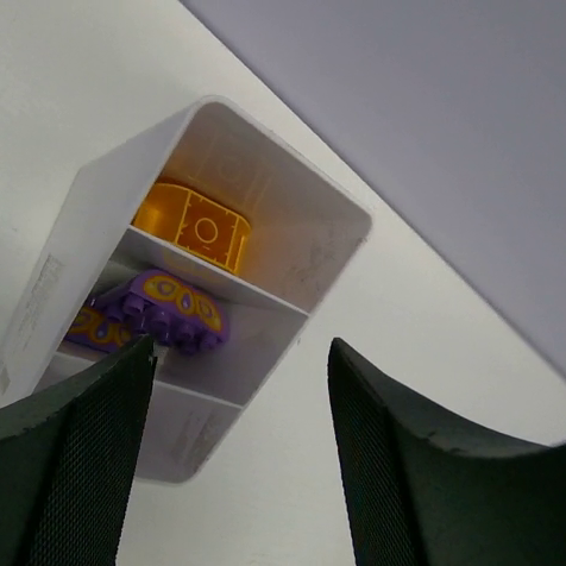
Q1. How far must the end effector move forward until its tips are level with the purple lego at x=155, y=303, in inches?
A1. 2.1

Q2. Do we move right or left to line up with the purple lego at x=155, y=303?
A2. left

